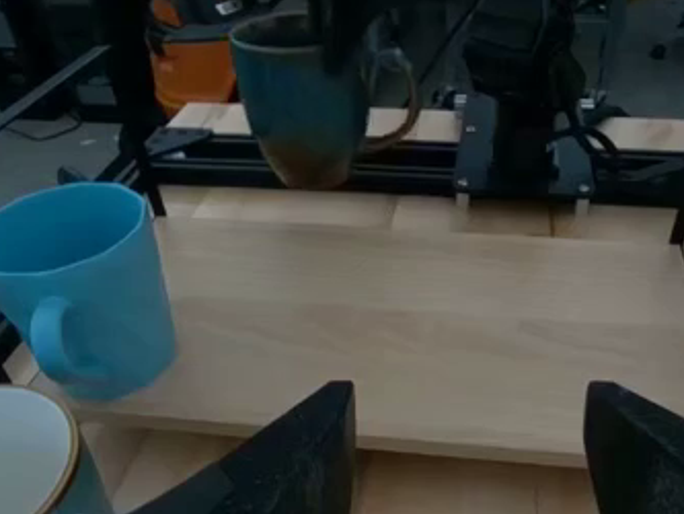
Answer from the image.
Sliding the light blue mug @ (85, 336) away from the teal mug @ (305, 101)? Push it left or right, as the camera sees it?
1) left 2) right
1
Turn the picture a full 360 degrees. Is the light blue mug @ (85, 336) now to the right or left of the teal mug @ (305, 101)?
1) right 2) left
2
